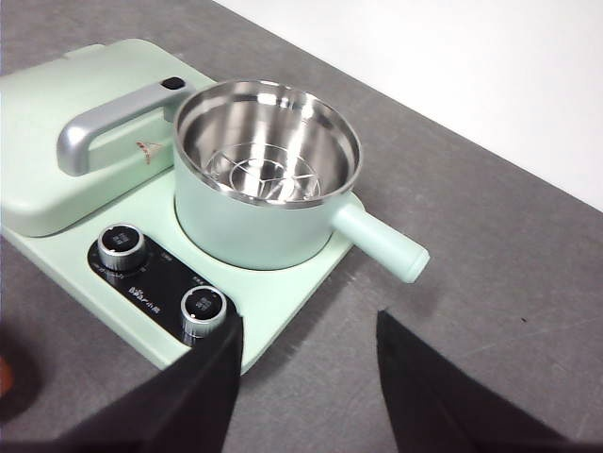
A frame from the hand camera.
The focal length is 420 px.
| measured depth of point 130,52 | 18.9 inches |
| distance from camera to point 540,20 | 22.5 inches |
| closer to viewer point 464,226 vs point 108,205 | point 108,205 |
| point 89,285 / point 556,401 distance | 17.1 inches |
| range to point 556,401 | 16.4 inches |
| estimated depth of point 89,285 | 12.7 inches |
